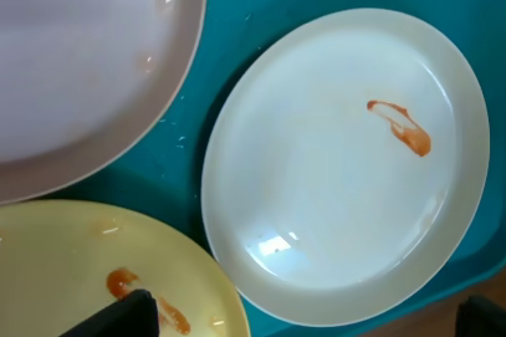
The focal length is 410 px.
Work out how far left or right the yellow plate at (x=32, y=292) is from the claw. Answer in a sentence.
The off-center distance of the yellow plate at (x=32, y=292) from the gripper centerline is 130 millimetres left.
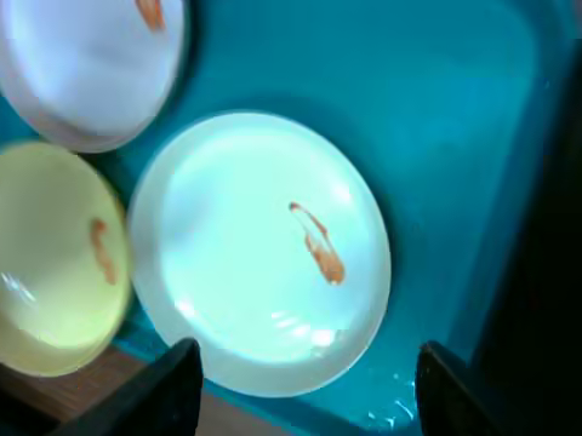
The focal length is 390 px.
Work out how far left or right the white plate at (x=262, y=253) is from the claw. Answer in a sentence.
The off-center distance of the white plate at (x=262, y=253) from the gripper centerline is 34 millimetres left.
